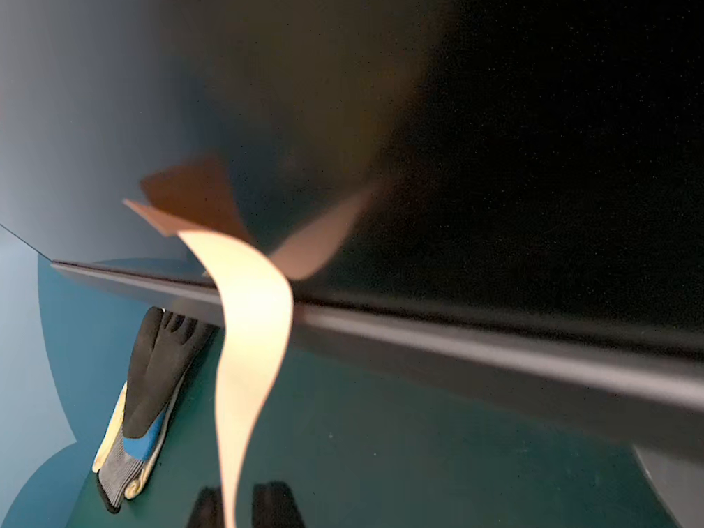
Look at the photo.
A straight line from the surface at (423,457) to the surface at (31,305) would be 21 in long.
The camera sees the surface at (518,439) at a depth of 10 in.
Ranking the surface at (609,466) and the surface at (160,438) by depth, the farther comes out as the surface at (160,438).
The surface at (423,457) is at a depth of 11 in.
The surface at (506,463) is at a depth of 10 in.
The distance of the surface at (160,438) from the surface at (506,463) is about 14 in.
